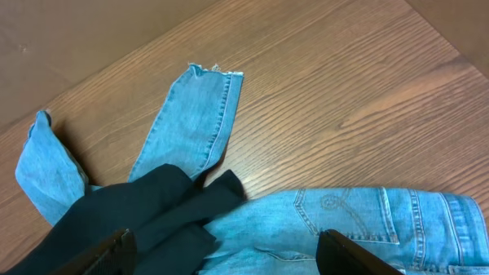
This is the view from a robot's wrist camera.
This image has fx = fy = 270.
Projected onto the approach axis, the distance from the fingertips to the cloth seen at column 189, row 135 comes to 15.7 inches.
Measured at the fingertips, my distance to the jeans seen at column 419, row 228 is 16.4 inches.
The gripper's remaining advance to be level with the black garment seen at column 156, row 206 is 10.3 inches.
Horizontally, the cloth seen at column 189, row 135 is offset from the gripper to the left.
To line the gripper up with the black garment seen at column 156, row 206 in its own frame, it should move 4.3 inches left and 7.3 inches down.
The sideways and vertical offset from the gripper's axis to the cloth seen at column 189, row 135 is 2.9 inches left and 4.8 inches down.
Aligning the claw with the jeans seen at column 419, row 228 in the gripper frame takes 11.2 inches right and 7.8 inches down.
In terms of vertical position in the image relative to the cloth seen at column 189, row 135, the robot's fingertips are further down.
